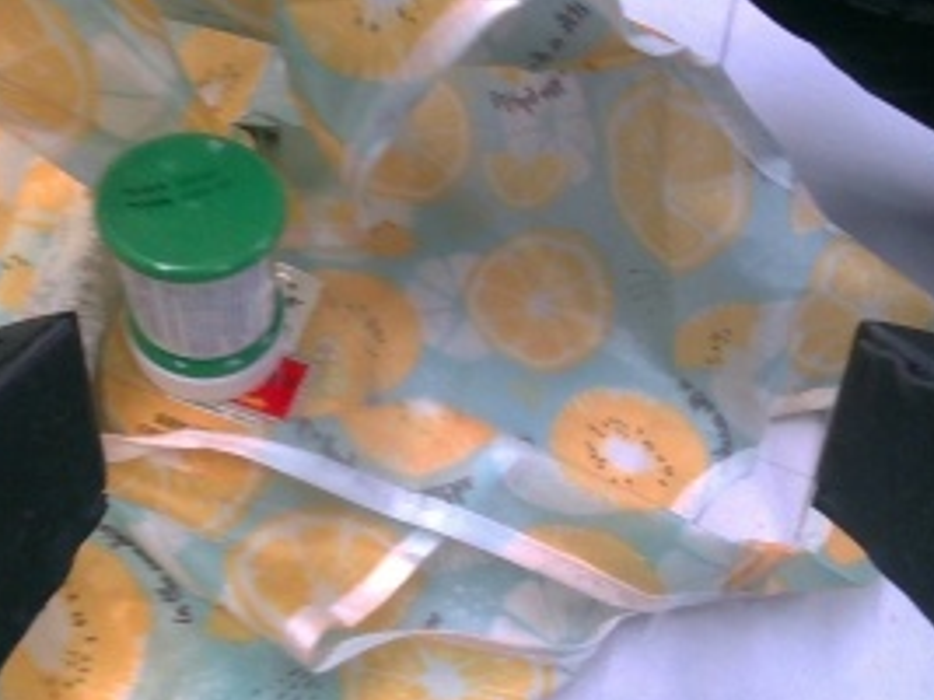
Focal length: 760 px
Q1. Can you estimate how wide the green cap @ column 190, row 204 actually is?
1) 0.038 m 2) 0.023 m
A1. 1) 0.038 m

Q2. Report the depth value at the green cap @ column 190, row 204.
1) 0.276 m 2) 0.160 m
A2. 2) 0.160 m

